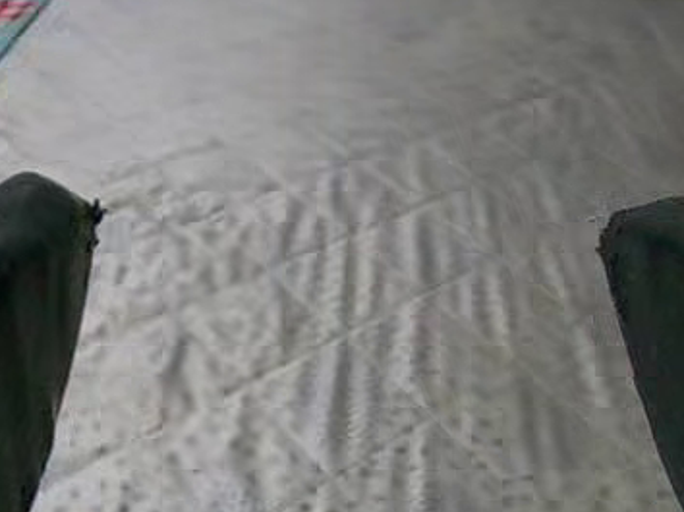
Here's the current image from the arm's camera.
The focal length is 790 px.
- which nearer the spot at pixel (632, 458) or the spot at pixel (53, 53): the spot at pixel (632, 458)
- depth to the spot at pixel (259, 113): 88.5 cm
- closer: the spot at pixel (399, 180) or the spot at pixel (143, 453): the spot at pixel (143, 453)
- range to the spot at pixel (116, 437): 53.9 cm
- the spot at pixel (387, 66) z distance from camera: 101.5 cm
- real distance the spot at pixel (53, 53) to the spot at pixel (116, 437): 57.4 cm
